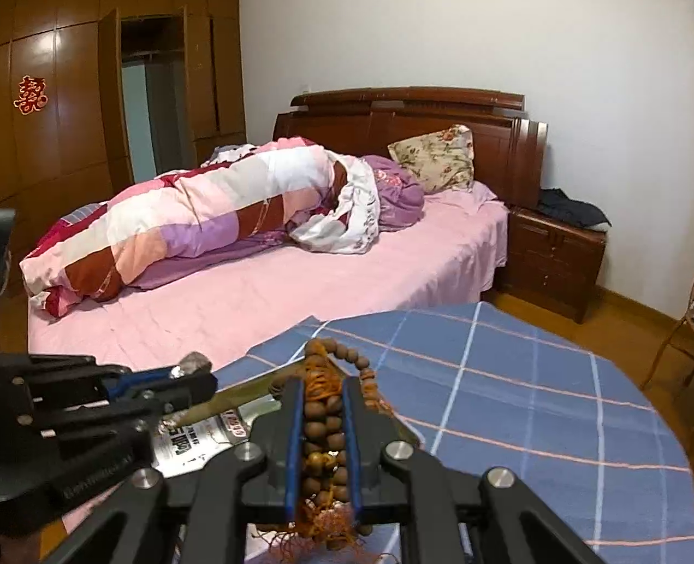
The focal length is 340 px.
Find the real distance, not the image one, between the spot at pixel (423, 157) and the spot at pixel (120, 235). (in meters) Roughly 1.45 m
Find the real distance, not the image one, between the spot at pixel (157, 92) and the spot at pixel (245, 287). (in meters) Roughly 3.07 m
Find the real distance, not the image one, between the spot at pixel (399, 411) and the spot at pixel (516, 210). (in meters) Roughly 1.55 m
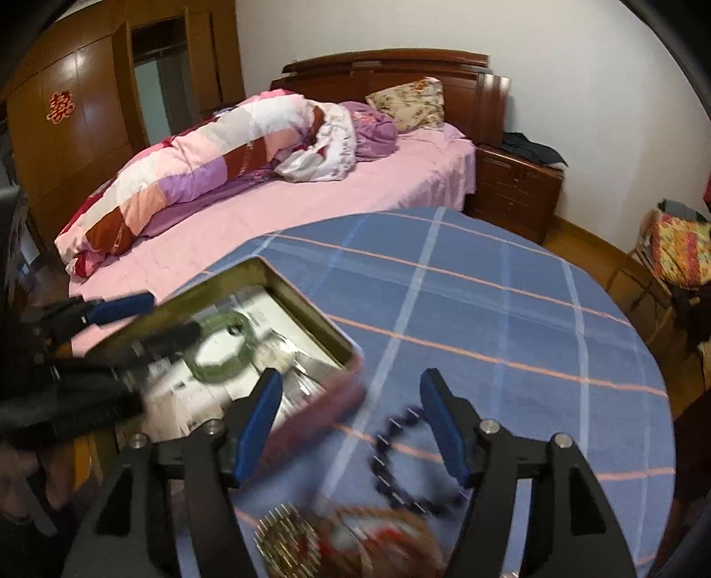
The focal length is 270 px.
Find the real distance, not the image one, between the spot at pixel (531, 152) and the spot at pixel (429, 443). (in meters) Roughly 1.69 m
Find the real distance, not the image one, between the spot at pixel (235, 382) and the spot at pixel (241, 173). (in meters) Roughly 0.83 m
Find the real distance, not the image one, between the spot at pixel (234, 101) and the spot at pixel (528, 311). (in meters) Roughly 3.34 m
